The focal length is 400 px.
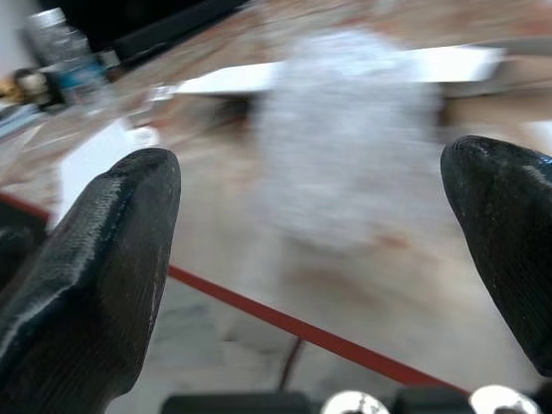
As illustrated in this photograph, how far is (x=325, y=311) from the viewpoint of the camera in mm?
181

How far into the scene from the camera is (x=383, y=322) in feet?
0.553

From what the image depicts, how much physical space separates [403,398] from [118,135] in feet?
1.226

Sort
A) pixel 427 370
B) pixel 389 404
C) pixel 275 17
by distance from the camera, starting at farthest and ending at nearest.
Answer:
pixel 275 17, pixel 427 370, pixel 389 404

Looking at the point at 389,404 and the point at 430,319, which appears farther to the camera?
the point at 430,319

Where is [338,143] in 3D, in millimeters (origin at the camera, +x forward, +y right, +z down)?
(158, 25, -25)

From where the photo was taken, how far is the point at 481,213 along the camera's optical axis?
8.1cm

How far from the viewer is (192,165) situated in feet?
1.078

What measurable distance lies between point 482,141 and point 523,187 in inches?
0.89

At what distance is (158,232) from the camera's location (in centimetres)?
8.0

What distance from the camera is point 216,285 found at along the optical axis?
0.216 m

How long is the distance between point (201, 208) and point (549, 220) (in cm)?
23.1

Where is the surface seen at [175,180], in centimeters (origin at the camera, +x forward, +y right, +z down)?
(9.7, -2.4, -0.6)

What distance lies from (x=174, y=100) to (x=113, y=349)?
18.51 inches

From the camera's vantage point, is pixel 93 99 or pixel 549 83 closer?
pixel 549 83

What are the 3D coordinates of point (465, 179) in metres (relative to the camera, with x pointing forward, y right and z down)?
(0.087, 0.042, -0.006)

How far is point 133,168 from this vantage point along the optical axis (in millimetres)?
77

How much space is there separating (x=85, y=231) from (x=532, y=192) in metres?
0.072

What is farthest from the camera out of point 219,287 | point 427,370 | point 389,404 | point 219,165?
point 219,165

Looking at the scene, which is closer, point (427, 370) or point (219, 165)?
point (427, 370)

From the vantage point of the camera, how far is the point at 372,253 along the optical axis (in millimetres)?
194

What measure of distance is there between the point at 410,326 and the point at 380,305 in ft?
0.052

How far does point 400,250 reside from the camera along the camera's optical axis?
0.190 metres
